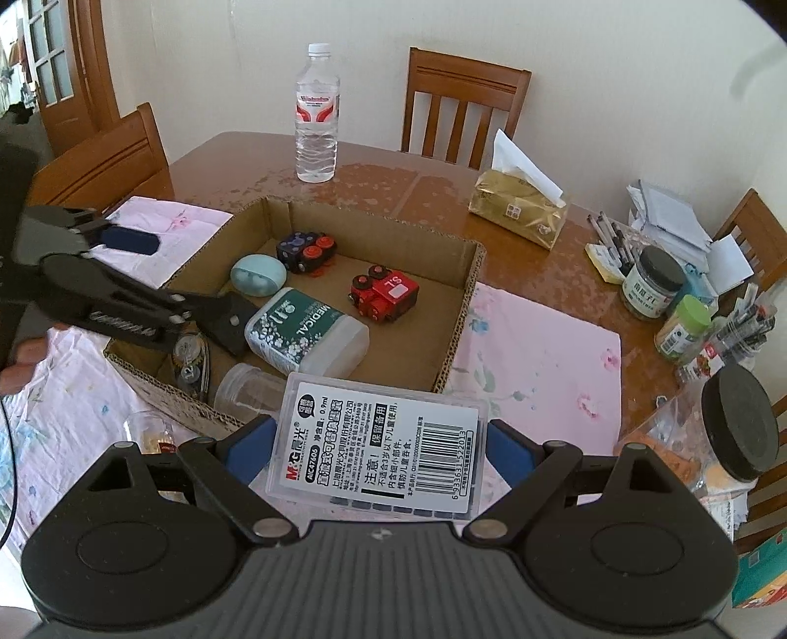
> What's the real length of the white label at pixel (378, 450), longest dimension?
I make the white label at pixel (378, 450) about 7.0 cm.
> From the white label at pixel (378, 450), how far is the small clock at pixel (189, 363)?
Roughly 23.1 cm in a straight line.
